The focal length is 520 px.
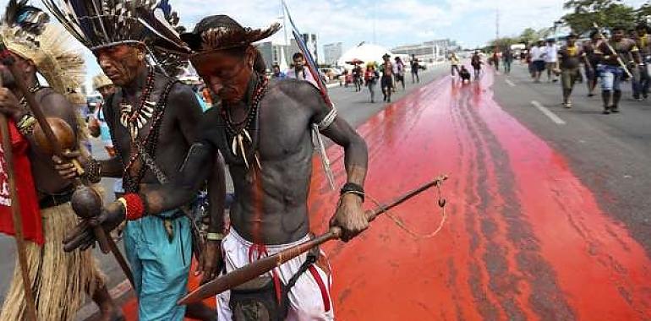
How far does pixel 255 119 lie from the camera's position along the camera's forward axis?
79.7 inches

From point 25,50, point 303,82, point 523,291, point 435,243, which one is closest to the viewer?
point 303,82

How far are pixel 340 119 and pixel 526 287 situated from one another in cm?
198

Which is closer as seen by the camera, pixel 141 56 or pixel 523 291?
pixel 141 56

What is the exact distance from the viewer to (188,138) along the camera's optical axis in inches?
96.1

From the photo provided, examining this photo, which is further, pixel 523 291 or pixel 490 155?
pixel 490 155

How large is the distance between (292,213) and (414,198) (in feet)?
11.1

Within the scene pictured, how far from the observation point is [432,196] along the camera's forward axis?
5430mm

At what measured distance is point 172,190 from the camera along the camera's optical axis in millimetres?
2277

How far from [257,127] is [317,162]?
6.14 metres

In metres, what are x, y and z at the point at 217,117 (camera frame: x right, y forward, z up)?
(-0.44, 2.13, 0.18)

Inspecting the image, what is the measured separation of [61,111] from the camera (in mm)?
2508

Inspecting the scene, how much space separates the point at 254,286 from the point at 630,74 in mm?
11469

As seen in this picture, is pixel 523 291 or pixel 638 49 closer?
pixel 523 291

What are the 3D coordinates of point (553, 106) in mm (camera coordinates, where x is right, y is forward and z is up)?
(5311, 12047, 1251)

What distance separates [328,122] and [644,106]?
36.4 feet

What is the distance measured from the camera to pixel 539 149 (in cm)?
734

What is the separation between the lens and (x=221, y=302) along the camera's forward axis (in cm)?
227

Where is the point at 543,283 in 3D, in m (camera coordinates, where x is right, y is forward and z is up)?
(1.45, 3.43, -0.82)

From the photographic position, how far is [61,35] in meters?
2.97

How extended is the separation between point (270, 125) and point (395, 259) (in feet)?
7.49

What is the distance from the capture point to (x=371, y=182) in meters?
6.19

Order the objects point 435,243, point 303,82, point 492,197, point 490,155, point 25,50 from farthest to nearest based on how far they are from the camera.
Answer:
point 490,155 > point 492,197 > point 435,243 > point 25,50 > point 303,82
